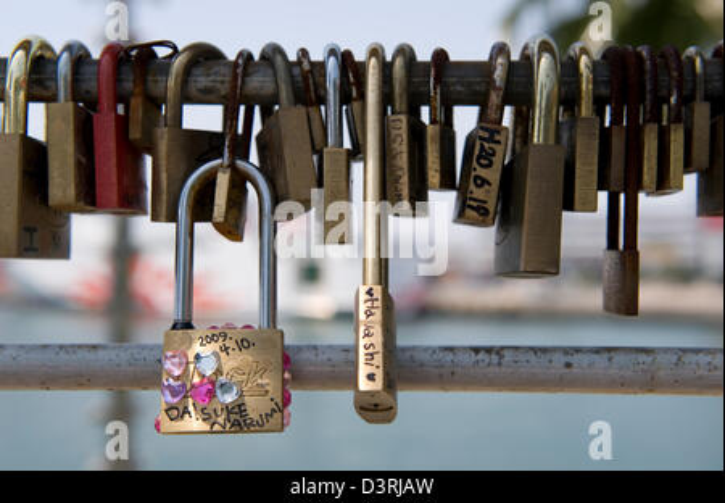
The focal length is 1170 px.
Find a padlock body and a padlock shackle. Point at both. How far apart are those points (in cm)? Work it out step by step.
Padlock body: pixel (376, 355), depth ≈ 38.0 cm
Padlock shackle: pixel (372, 170), depth ≈ 39.6 cm
Difference across the image ≈ 6.1 cm
Depth difference = 39.6 - 38.0 = 1.6 cm
Total distance = √(difference across the image² + depth difference²) = √(6.1² + 1.6²) = 6.3 cm
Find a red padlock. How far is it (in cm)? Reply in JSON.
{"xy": [115, 147], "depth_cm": 41.5}
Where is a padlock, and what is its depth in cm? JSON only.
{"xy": [374, 270], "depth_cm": 39.3}
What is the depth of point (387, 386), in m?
0.379
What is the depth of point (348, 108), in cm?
42.3
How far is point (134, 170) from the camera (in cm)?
42.7
